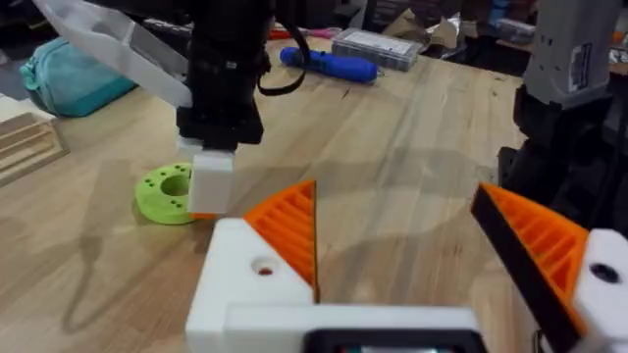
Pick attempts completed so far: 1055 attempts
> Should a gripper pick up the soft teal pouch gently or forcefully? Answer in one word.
Gently
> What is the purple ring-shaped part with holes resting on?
It's green, on a wooden tabletop.
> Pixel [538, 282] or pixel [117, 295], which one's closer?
pixel [538, 282]
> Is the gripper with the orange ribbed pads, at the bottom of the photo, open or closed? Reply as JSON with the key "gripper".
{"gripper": "open"}
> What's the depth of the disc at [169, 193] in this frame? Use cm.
41.0 cm
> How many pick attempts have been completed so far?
So far, 1055 pick attempts have been completed.
